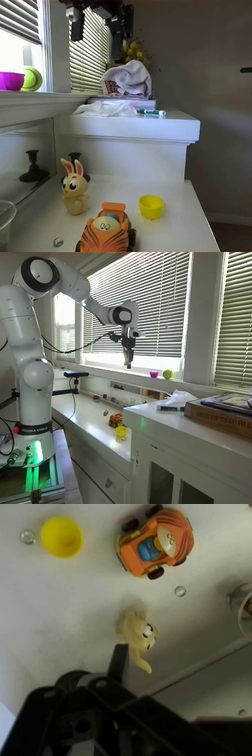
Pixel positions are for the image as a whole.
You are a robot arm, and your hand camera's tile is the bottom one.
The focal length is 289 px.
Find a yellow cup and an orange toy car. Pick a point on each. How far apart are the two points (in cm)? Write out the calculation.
Yellow cup: at (62, 538), depth ≈ 44.8 cm
Orange toy car: at (156, 543), depth ≈ 42.5 cm
Difference across the image ≈ 14.6 cm
Depth difference = 44.8 − 42.5 = 2.3 cm
Straight-line distance = √(difference across the image² + depth difference²) = √(14.6² + 2.3²) = 14.8 cm
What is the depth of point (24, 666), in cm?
52.5
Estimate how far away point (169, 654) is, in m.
0.558
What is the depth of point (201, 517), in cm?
47.8
